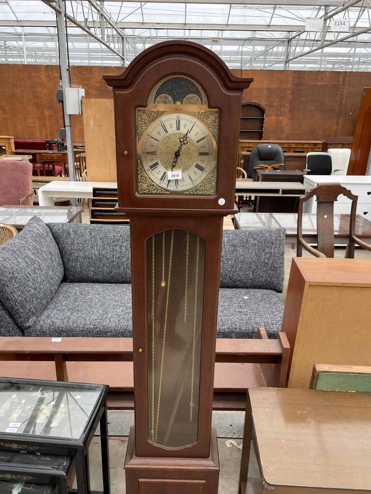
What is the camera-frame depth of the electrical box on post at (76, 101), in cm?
485.9
